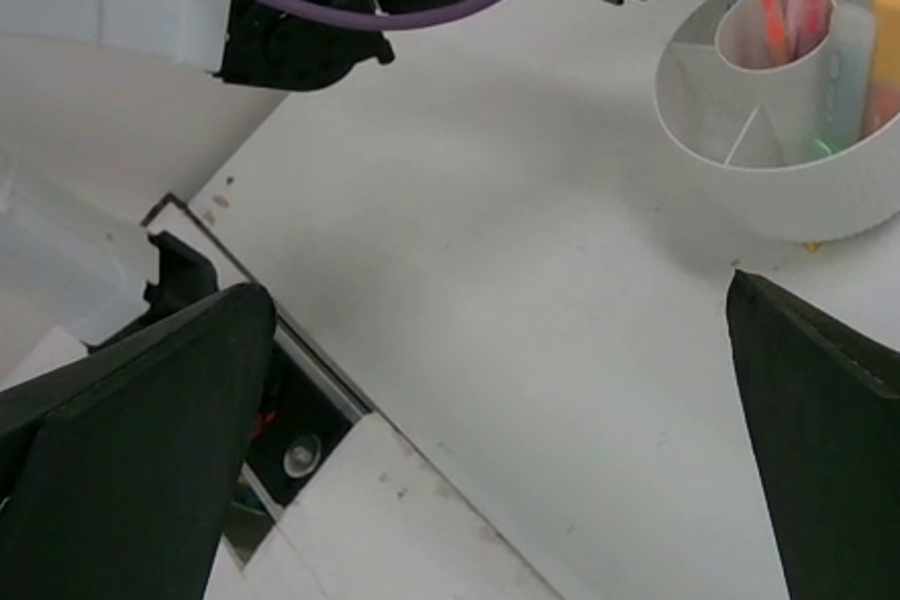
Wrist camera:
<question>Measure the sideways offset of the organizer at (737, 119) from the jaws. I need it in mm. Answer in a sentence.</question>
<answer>With respect to the gripper tips, the lateral displacement of the organizer at (737, 119) is 121 mm right.</answer>
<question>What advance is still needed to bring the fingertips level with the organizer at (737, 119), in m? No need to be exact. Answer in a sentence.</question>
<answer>For the fingertips to be even with the organizer at (737, 119), the arm must advance 0.23 m.</answer>
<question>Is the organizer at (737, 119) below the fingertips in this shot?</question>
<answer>No.</answer>
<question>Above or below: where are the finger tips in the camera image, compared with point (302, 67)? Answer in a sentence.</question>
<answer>The finger tips appear below point (302, 67) in the camera image.</answer>
